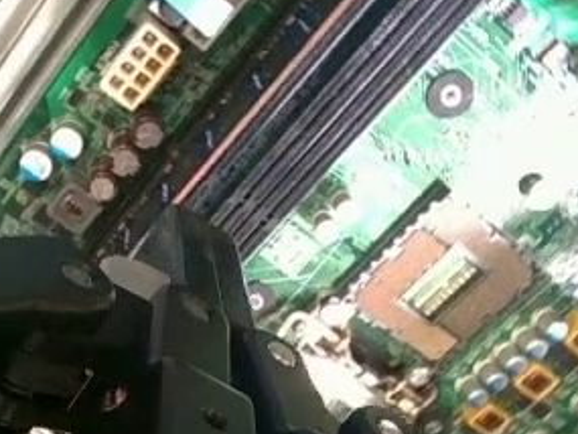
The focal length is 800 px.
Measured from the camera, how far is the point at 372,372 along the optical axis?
0.24 meters

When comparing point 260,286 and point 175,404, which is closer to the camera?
point 175,404

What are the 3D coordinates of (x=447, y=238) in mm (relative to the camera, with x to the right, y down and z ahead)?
(42, 6, 228)

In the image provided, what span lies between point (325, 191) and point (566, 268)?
74mm

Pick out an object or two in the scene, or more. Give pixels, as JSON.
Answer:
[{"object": "ram", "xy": [295, 76]}]

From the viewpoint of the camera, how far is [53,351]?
0.339ft

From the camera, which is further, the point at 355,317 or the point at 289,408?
the point at 355,317

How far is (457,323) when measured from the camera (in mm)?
239

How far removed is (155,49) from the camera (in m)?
0.18

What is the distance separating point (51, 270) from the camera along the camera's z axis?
0.345 feet

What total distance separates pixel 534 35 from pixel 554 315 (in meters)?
0.08

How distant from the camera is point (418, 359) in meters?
0.24

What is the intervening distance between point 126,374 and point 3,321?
0.02 metres

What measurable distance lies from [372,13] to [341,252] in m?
0.07

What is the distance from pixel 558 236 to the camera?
0.767ft

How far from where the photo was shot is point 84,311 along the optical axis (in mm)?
104

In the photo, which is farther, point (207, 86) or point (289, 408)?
point (207, 86)

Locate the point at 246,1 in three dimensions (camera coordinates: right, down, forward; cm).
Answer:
(-1.0, -4.9, 18.7)
